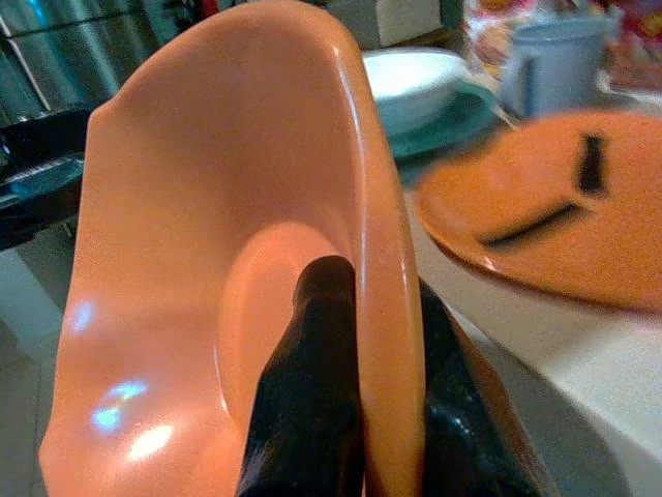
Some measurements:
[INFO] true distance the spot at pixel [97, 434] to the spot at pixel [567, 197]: 11 in
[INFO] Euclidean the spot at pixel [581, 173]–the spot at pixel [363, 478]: 11 in
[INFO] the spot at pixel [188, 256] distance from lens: 7 in
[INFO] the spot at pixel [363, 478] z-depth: 2 in
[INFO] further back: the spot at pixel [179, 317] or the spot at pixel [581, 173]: The spot at pixel [581, 173]
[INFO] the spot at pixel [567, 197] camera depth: 10 in
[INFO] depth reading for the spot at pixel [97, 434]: 7 in
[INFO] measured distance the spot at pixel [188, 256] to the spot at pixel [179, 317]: 1 in
